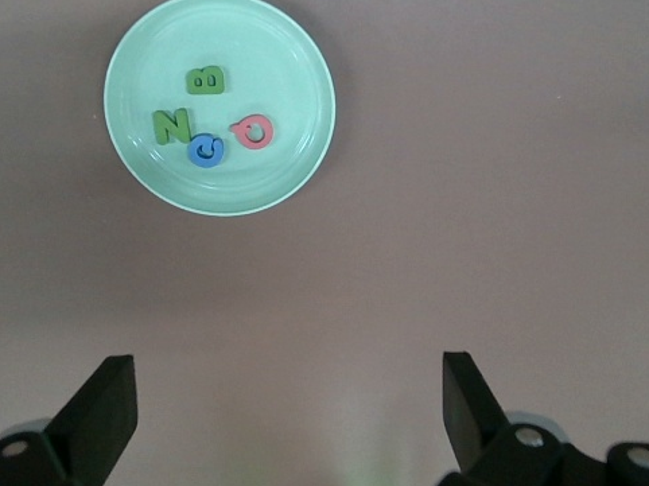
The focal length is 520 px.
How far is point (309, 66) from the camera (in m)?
0.455
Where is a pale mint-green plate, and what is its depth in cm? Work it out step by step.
Position in the image: (274, 66)
Opposite edges: (105, 103), (334, 103)
Apparent span = 334 - 105 = 229 px
Actual span ≈ 19.5 cm
Depth = focal length * actual span / apparent span = 520 * 19.5 / 229 = 44.3 cm
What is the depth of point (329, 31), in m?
0.455
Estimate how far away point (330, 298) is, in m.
0.548
